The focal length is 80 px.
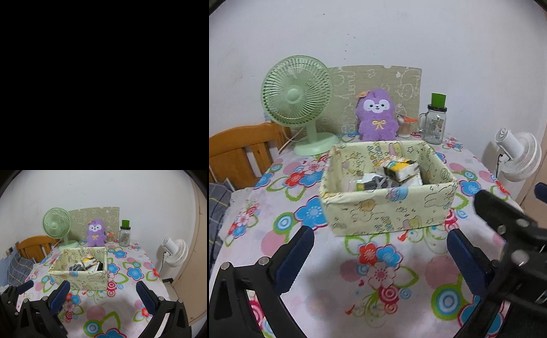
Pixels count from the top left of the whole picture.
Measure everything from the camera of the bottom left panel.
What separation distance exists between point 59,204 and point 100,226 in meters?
0.448

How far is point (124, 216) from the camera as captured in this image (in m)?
0.567

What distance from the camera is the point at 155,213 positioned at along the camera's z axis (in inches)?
20.28

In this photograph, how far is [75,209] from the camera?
0.543 meters

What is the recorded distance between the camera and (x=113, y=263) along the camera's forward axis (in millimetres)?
404

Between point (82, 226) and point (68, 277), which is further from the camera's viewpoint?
point (82, 226)

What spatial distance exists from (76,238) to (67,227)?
0.251 m

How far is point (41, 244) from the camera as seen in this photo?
689mm

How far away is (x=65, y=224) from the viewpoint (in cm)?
42.7

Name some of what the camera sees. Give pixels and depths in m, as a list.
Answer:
- cloth box (83, 280): 0.234 m

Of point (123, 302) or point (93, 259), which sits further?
point (93, 259)

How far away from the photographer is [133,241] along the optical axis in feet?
2.075

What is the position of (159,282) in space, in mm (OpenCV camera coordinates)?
(247, 104, 275)

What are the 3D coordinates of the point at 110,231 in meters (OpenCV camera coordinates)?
(0.061, -0.229, 0.650)

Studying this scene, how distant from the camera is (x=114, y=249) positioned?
1.746 ft

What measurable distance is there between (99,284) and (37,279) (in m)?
0.347

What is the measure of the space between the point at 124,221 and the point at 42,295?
0.611 metres

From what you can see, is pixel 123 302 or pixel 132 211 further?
pixel 132 211
